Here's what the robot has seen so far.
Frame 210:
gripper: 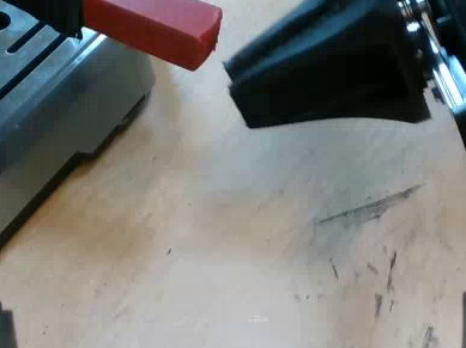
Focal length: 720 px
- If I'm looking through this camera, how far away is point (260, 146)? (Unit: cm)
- around 42.5 centimetres
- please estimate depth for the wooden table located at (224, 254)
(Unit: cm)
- around 37.0 centimetres
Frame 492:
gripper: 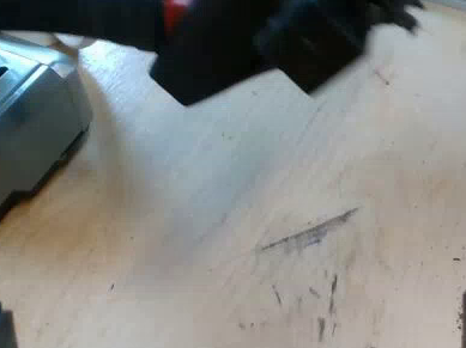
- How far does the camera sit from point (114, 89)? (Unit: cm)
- around 47.7 centimetres
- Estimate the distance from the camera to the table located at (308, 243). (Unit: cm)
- around 40.1 centimetres
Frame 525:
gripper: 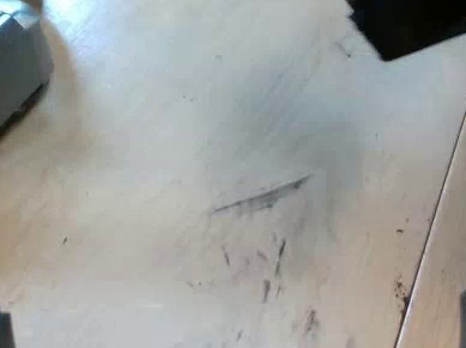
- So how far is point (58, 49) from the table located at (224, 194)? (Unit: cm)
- around 15.2 centimetres
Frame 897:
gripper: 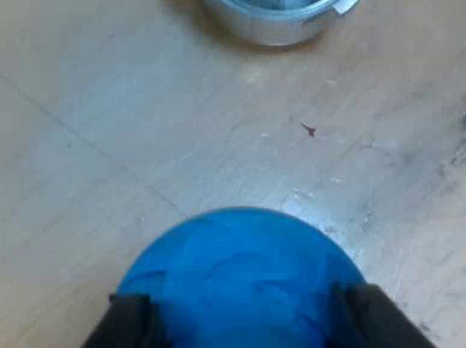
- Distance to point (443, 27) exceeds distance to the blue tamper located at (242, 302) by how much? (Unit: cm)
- around 16.9 centimetres
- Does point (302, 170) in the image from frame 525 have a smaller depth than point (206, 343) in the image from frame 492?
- no
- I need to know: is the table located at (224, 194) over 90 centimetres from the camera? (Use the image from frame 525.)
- no
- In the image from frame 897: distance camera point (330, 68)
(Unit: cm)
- around 27.4 centimetres
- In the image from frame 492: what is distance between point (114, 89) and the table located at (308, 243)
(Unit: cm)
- around 17.0 centimetres
